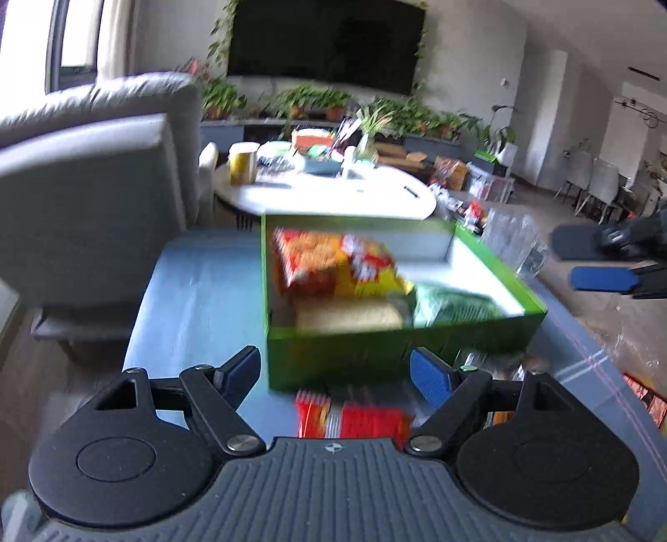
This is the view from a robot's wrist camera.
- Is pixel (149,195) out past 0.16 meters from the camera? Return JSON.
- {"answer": true}
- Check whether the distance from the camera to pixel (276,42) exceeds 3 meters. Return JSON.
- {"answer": false}
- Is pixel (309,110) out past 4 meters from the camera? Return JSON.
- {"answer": false}
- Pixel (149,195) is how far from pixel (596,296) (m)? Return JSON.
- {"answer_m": 2.38}
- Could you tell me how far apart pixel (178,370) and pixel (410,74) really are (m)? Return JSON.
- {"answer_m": 2.79}
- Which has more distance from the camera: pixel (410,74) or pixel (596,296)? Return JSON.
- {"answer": "pixel (410,74)"}
